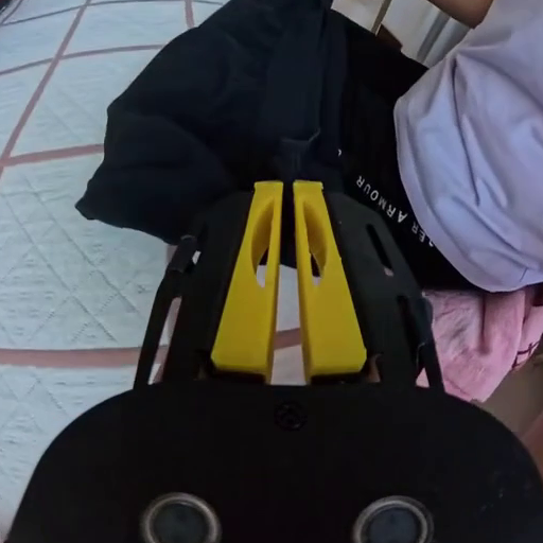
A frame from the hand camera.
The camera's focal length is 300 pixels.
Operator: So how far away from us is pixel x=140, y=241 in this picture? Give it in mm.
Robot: 268 millimetres
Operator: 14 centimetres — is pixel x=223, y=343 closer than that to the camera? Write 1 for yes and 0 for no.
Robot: 1
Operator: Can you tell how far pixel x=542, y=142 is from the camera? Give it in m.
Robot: 0.243 metres
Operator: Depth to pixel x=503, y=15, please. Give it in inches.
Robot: 9.2 inches
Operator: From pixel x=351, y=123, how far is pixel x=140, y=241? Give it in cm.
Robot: 39.2 centimetres
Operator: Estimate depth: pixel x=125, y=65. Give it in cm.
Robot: 33.8 centimetres
